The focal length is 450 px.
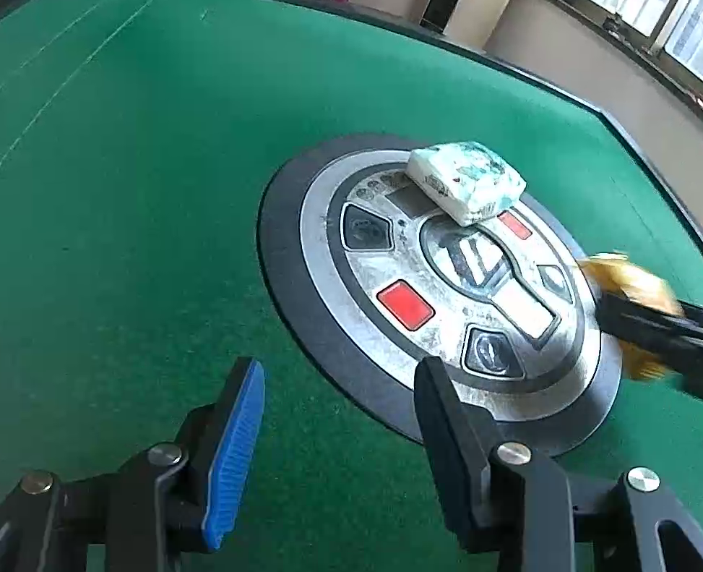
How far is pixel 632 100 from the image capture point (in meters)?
1.213

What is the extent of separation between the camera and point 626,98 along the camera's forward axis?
4.047 feet

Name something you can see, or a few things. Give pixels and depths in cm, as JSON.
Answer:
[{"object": "round control panel", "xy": [434, 301], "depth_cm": 21.1}, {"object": "yellow packet", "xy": [630, 283], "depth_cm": 18.3}]

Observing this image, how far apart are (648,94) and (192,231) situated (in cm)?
156.0

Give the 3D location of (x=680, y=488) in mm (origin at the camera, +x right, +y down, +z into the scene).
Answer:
(193, 123, 188)

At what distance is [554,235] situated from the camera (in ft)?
0.974

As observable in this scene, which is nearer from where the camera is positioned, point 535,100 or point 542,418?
point 542,418

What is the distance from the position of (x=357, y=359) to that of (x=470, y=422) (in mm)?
90

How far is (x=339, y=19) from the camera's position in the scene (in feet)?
1.526

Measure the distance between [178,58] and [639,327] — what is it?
0.344 metres

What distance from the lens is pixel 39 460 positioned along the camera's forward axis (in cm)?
10.9

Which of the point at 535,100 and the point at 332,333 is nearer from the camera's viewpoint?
the point at 332,333

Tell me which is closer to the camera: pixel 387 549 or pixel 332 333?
pixel 387 549

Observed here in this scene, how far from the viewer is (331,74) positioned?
1.140 ft

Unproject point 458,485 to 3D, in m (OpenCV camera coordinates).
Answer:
(0.021, 0.038, 0.078)

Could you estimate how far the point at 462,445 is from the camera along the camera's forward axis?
8.2 cm

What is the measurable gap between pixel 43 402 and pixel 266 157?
0.575 feet

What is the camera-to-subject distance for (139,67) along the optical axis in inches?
10.38
